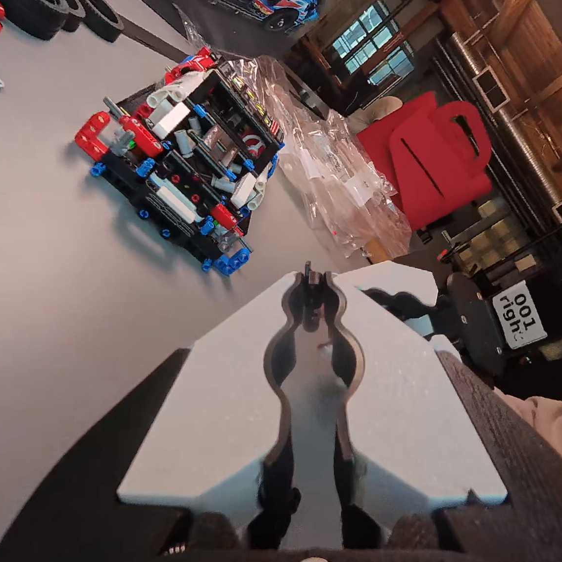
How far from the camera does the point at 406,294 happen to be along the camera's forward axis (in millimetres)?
217

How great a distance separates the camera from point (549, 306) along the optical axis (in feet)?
0.750

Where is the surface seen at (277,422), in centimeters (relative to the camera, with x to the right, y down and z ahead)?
(0.0, 2.8, 7.5)

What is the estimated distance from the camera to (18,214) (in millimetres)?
184

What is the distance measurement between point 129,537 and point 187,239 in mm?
204

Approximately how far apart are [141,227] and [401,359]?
196 mm

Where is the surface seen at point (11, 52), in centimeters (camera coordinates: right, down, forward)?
(-14.8, -12.5, 24.9)

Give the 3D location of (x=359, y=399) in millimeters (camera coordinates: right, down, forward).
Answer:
(17, 25, 79)

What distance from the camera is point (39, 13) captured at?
268 millimetres

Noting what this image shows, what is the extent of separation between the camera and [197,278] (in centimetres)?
26.0

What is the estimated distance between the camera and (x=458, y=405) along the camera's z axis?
0.076 meters

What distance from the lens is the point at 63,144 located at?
0.236 metres

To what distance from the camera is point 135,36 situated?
425mm

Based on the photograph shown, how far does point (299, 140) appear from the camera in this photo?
544 mm
